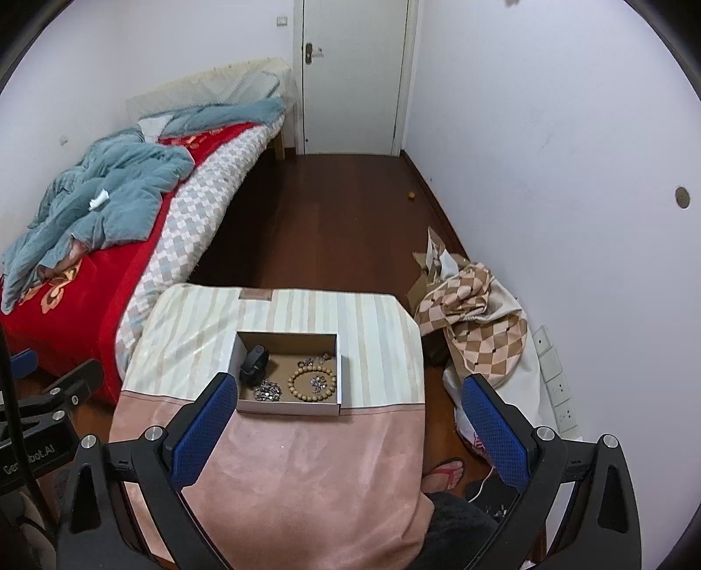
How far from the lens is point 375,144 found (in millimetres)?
2122

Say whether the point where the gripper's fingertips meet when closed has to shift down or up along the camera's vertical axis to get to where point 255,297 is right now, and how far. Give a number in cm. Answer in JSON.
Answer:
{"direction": "up", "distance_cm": 3.9}

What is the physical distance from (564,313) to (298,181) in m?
1.79

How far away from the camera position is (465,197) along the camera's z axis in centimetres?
121.5

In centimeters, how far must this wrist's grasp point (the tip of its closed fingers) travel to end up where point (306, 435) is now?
32.7

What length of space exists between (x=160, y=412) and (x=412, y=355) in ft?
1.61

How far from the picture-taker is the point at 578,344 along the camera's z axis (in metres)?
0.54

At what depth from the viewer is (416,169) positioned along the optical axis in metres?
1.89

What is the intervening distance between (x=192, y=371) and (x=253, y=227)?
116.2 cm

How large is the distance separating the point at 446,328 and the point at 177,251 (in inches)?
31.69

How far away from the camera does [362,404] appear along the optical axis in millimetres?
430

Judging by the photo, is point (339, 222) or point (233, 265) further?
point (339, 222)

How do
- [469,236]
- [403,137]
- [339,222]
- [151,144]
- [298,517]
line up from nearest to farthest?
[298,517]
[151,144]
[469,236]
[339,222]
[403,137]

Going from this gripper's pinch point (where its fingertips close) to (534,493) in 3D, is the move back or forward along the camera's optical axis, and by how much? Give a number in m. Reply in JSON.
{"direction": "back", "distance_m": 0.087}

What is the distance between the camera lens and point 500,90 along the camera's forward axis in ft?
2.33

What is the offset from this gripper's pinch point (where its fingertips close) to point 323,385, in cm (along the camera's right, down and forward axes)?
(-4.4, 11.3, 31.8)

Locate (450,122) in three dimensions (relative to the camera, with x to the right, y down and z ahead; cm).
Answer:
(57.7, -99.0, 121.3)

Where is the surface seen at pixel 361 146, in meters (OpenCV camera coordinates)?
(0.115, -1.349, 2.136)

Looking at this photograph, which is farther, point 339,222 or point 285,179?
point 285,179

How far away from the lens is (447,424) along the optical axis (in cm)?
80.5

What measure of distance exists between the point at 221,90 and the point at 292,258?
1.61 metres

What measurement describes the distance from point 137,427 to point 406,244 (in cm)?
137.4

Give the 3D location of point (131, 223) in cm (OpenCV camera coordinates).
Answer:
(-63.9, -22.0, 58.4)

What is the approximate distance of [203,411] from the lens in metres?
0.08

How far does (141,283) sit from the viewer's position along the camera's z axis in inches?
20.84

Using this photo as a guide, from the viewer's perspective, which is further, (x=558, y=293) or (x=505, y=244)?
(x=505, y=244)

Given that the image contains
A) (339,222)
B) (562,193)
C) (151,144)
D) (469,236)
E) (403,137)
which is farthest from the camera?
(403,137)
